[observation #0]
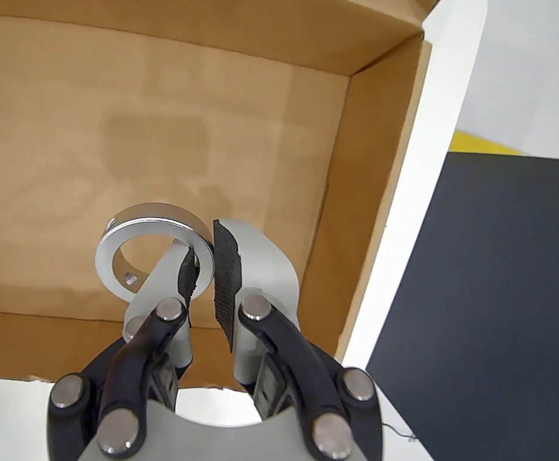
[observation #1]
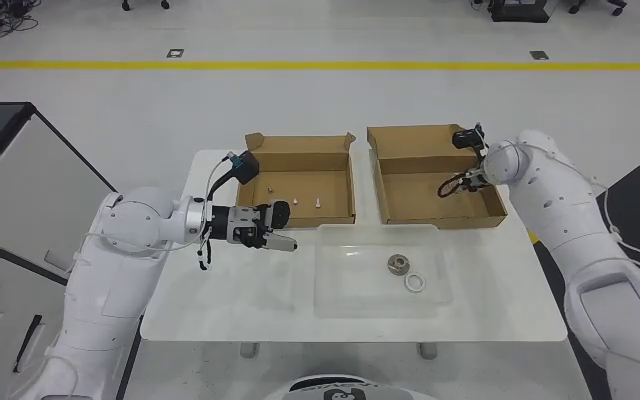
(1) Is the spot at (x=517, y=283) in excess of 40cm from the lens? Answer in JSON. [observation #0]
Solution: {"value": true}
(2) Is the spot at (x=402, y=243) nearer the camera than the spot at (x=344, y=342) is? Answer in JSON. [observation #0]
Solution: {"value": false}
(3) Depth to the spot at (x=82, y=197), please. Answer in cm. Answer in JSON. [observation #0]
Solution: {"value_cm": 17.3}
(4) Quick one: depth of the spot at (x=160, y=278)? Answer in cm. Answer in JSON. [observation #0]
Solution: {"value_cm": 9.7}
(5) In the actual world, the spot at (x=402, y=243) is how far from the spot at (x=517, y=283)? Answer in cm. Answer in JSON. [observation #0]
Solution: {"value_cm": 56.0}
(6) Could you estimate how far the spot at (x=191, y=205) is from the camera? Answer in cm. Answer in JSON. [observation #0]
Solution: {"value_cm": 19.6}
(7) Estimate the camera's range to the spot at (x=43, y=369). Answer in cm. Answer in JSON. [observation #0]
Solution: {"value_cm": 14.0}
